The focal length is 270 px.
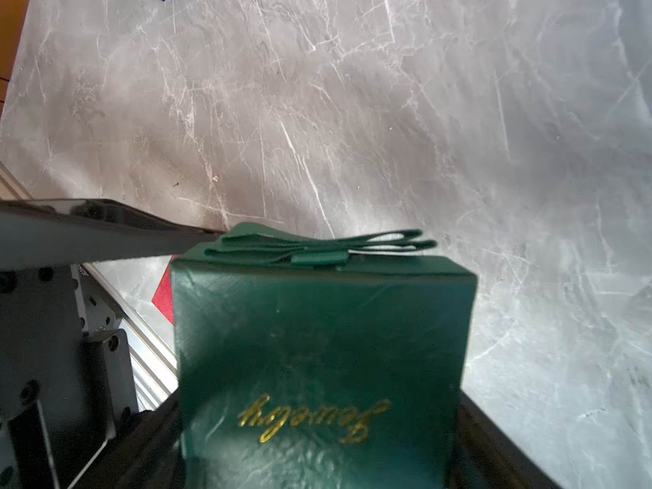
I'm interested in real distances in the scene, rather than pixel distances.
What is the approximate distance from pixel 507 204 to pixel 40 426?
0.290m

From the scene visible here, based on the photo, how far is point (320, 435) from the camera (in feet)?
0.261

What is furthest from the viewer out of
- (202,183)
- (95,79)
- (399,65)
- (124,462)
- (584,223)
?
(95,79)

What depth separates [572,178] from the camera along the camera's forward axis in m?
0.197

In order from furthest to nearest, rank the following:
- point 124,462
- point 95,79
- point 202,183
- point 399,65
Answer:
point 95,79
point 202,183
point 399,65
point 124,462

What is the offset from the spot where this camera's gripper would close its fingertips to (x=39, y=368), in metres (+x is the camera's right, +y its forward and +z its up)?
(-0.114, 0.012, 0.001)

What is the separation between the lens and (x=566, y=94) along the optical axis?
194mm

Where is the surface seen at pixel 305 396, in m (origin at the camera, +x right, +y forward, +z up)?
(-0.006, 0.078, -0.040)

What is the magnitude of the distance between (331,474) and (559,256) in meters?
0.213

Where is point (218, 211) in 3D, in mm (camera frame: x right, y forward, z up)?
(-116, 289, 33)

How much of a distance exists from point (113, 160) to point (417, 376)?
409mm

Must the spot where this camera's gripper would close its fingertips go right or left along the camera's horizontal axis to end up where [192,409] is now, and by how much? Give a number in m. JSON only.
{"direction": "left", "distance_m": 0.035}

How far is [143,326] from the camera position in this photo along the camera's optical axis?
34.0cm

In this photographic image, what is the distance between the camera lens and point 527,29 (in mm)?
197

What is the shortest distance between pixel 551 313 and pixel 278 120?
269 millimetres

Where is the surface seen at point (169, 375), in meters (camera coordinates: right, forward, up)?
(-0.192, 0.331, -0.149)

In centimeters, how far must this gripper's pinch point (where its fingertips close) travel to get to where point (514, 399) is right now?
20.2

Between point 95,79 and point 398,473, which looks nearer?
point 398,473

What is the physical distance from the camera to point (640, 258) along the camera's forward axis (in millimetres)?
190

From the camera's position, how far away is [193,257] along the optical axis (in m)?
0.075

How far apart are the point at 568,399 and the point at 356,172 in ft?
0.739

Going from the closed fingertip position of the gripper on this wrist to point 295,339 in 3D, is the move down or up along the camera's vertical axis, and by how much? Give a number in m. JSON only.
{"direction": "up", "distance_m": 0.025}

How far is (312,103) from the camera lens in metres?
0.249

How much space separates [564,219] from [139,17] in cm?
45.8

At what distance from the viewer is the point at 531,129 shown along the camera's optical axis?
202 millimetres

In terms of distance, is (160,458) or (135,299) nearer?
(160,458)
